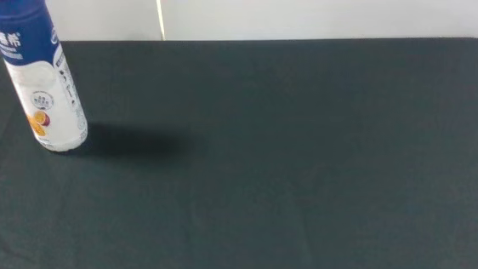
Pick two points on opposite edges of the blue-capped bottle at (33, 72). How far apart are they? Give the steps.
Real span: about 4.8 cm
Opposite edges: (12, 80), (66, 61)
Apparent span = sqrt((66 - 12)^2 + (80 - 61)^2) = 57 px
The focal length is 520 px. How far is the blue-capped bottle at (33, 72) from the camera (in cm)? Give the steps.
Distance from the camera = focal length * real span / apparent span = 520 * 4.8 / 57 = 43.8 cm
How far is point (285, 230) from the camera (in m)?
0.455
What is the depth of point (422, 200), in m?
0.481
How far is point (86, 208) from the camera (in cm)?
46.7
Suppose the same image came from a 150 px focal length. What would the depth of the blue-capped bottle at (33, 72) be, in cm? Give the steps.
Distance from the camera = focal length * real span / apparent span = 150 * 4.8 / 57 = 12.6 cm
